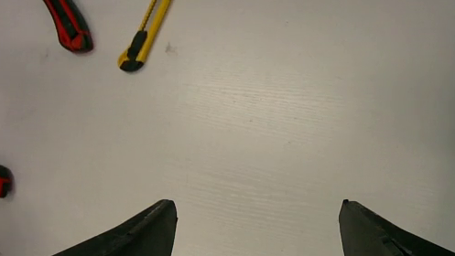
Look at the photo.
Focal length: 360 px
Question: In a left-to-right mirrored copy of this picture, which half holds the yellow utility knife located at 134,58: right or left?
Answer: Right

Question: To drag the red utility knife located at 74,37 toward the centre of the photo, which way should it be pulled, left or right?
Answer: Right

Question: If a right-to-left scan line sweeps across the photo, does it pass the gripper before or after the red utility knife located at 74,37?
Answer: Before

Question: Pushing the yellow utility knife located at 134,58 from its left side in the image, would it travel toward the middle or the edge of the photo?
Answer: The middle

